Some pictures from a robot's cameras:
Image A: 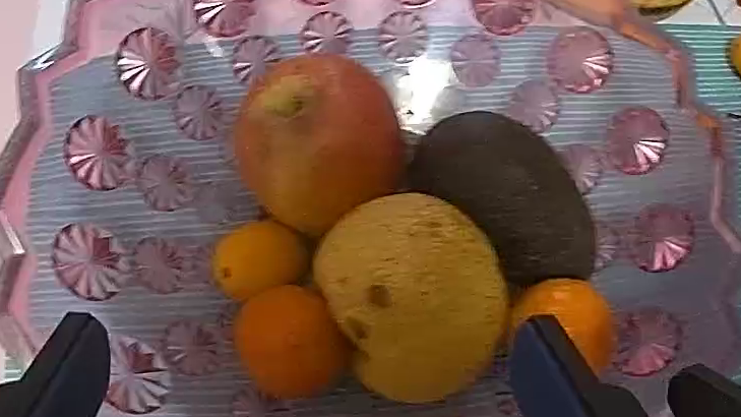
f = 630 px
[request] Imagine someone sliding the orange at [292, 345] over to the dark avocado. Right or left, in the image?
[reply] Right
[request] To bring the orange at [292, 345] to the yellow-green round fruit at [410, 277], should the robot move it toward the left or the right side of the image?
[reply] Right
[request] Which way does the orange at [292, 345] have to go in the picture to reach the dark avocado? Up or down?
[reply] Up
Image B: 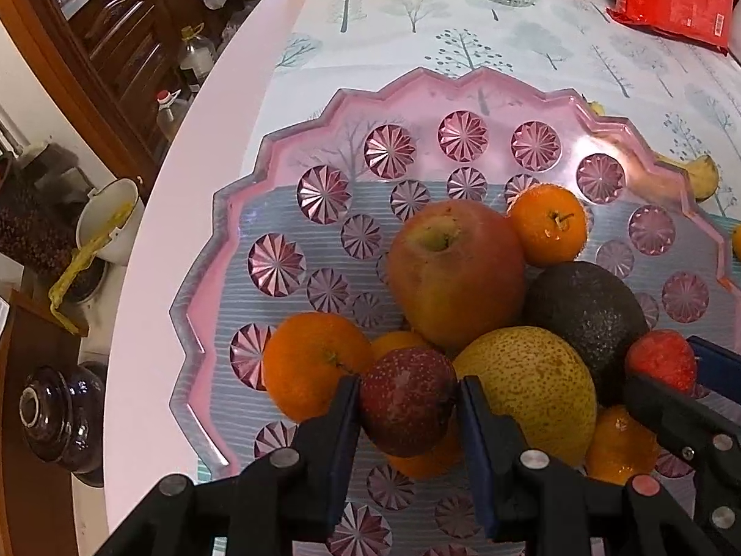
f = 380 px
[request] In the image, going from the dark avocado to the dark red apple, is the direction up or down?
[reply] Down
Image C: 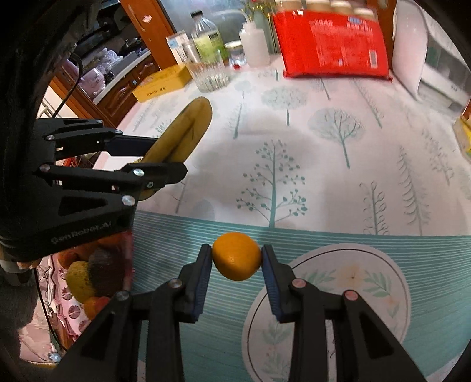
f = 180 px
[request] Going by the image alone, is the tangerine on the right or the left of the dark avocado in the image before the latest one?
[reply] Left
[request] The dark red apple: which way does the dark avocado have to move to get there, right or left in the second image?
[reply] Left
